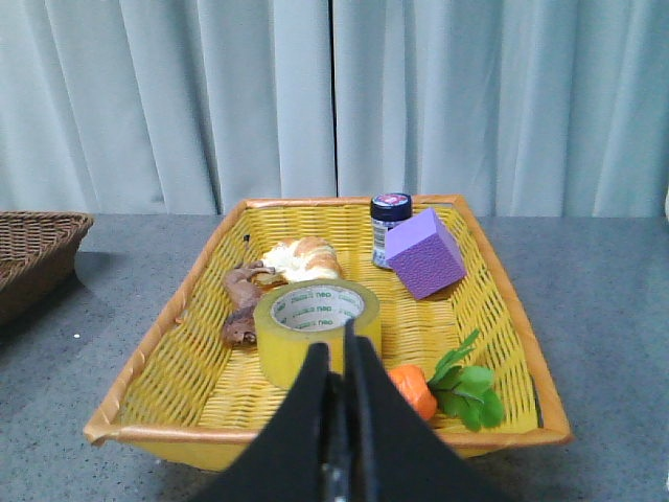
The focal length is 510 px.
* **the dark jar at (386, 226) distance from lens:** 57.8 centimeters.
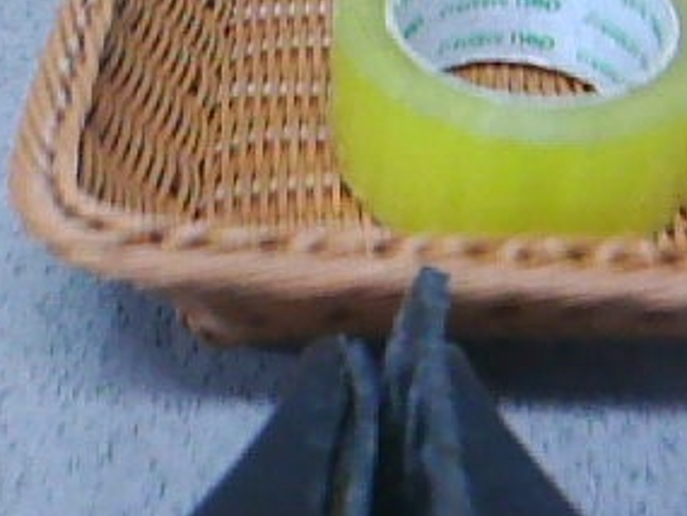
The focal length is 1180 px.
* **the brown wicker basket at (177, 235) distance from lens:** 25.5 centimeters.
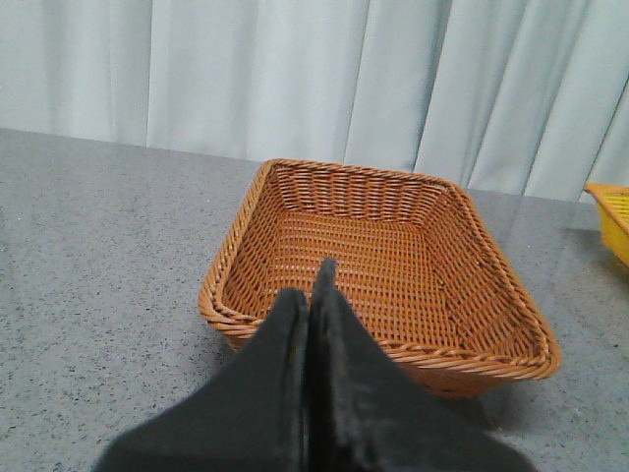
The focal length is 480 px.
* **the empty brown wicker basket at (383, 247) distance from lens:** 53.6 centimeters.
